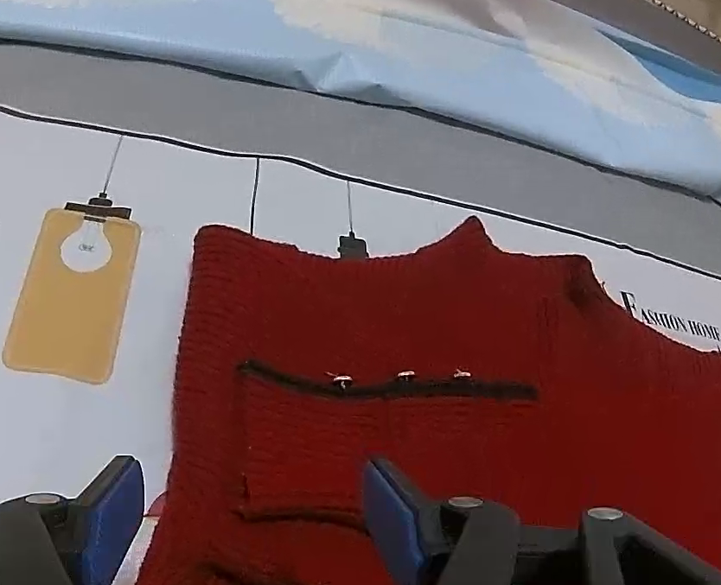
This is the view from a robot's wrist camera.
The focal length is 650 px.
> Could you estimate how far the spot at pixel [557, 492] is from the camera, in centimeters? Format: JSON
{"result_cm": 31.2}
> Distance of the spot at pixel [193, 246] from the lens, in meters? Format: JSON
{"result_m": 0.364}
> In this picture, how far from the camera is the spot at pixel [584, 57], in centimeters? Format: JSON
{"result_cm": 69.0}
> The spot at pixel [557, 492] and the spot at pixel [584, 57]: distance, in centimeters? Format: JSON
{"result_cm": 55.7}
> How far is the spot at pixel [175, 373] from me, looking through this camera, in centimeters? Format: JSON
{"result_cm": 29.8}
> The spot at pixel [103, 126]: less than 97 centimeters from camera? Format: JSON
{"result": true}
